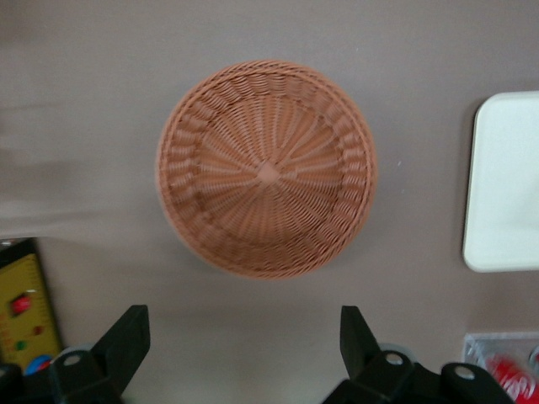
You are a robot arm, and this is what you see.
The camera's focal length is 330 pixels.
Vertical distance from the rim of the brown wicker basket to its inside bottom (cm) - 4.8 centimeters
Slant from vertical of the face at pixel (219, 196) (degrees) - 85°
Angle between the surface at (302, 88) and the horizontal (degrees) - 61°
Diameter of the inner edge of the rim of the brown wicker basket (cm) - 27.4 centimeters
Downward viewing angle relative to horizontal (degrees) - 77°
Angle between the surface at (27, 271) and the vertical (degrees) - 1°
